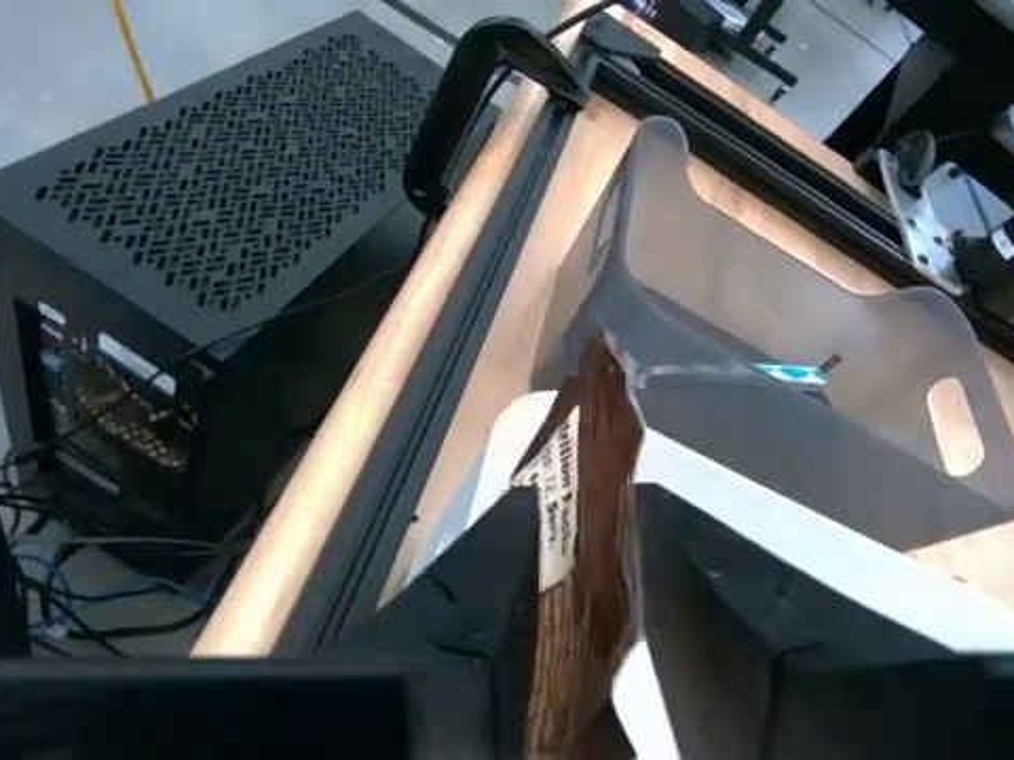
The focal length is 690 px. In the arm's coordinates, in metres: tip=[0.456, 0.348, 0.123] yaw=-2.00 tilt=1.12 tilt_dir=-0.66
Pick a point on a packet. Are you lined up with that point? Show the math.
Packet: at (586, 530)
Going straight down, the gripper lands at: (573, 512)
Offset right in the image ≈ 0.003 m
Offset up in the image ≈ -0.002 m
Image right, in the arm's axes = (cos(yaw), sin(yaw)) = (cos(-2.00), sin(-2.00)) = (-0.416, -0.909)
Image up, in the arm's axes = (-sin(yaw), cos(yaw)) = (0.909, -0.416)
Move = offset right × image right + offset up × image up = 0.003 × (-0.416, -0.909) + (-0.002) × (0.909, -0.416) = (-0.003, -0.002) m
Goal = tip + move = (0.456, 0.348) + (-0.003, -0.002) = (0.453, 0.346) m
Distance to move = √((-0.003)² + (-0.002)²) = 0.004 m
Lined up (within 0.02 m)? 0.004 < 0.02, so yes
